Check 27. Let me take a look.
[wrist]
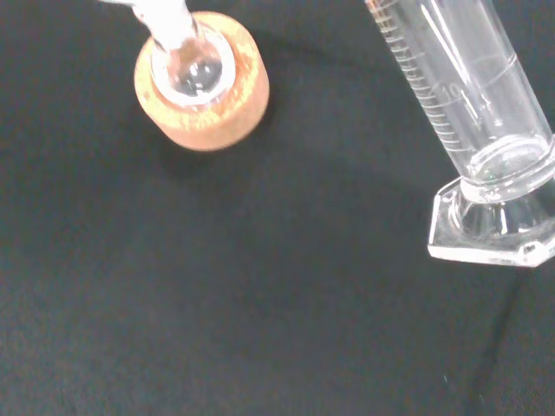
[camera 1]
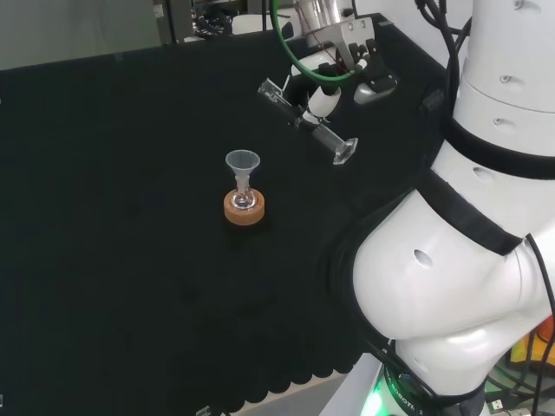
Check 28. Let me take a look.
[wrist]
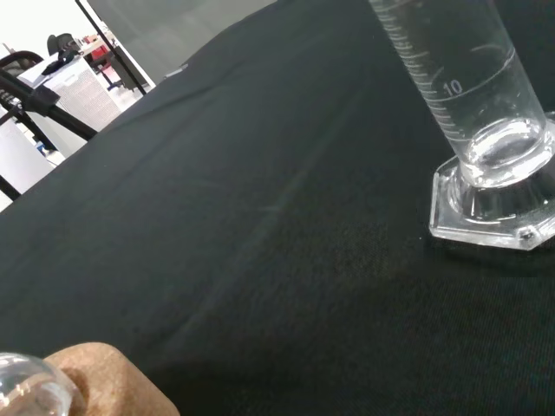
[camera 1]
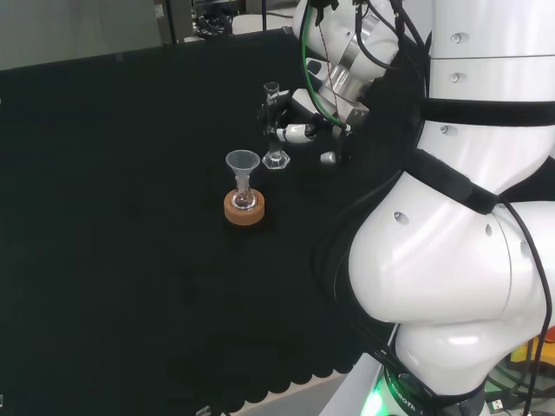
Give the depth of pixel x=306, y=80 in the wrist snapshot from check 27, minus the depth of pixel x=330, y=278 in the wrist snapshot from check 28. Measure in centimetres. 15.2
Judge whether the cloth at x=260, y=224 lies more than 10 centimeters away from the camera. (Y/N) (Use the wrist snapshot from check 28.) Y
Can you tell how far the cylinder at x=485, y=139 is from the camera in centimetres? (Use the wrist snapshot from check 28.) 16.3
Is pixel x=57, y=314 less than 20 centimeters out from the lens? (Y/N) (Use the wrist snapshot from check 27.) N
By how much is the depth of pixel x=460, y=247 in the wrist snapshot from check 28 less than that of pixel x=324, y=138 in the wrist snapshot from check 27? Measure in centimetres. 16.2
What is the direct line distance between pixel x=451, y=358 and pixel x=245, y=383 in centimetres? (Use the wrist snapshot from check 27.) 11.2
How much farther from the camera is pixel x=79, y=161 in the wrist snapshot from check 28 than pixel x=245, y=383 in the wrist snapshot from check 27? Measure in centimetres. 33.5
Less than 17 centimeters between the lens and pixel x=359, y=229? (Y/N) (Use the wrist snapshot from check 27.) N
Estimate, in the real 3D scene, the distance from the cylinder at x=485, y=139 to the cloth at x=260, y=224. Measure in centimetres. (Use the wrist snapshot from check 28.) 12.0
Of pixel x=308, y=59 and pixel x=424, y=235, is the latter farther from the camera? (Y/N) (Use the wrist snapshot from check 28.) N
